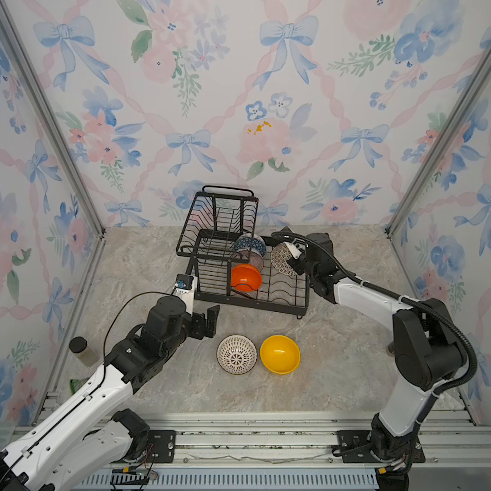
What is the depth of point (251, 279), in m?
1.032
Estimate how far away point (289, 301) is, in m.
1.015
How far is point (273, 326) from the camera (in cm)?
96.8
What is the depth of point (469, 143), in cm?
88.9
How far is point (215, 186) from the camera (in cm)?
97.5
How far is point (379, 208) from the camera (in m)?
1.199
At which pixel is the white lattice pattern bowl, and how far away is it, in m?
(236, 352), 0.896 m
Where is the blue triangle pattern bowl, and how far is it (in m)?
(251, 241), 1.112 m
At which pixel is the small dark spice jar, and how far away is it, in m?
(77, 344), 0.823 m
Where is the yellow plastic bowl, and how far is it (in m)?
(280, 354), 0.869 m
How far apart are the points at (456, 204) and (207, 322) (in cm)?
83.7
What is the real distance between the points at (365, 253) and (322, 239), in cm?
51.7
